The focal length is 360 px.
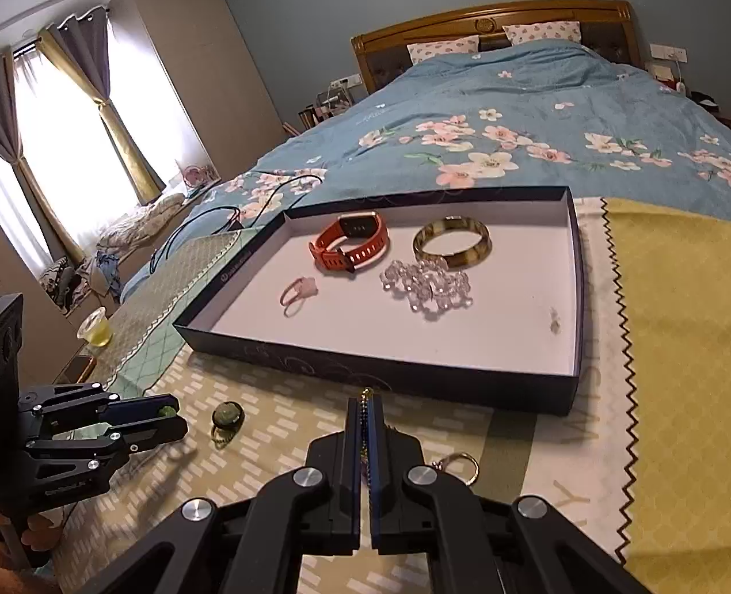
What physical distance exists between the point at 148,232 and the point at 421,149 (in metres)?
1.949

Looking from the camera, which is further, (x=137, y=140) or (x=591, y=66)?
(x=137, y=140)

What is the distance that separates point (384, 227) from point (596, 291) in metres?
0.179

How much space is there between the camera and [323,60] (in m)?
2.200

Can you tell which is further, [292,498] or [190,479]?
[190,479]

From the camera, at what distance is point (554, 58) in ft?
4.022

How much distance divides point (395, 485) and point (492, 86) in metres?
1.385

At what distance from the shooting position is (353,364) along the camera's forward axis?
7.21 inches

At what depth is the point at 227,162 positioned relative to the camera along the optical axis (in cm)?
237.8

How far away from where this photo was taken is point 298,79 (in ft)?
7.847

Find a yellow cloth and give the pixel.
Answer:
[704,355]

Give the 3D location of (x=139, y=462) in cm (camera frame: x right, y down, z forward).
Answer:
(-16.8, 12.0, 20.2)

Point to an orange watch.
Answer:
(353, 246)

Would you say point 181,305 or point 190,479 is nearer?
point 190,479

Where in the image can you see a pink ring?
(297, 292)

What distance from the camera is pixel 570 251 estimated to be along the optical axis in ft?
0.733

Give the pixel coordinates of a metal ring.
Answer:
(456,464)

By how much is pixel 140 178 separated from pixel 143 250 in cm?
65.3

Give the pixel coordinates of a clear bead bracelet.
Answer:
(427, 286)

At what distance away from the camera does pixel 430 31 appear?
168.2cm

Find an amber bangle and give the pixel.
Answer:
(450, 242)

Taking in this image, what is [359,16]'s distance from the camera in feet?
6.076

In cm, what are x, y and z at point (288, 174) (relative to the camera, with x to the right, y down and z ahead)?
(-24.0, -38.7, 104.4)
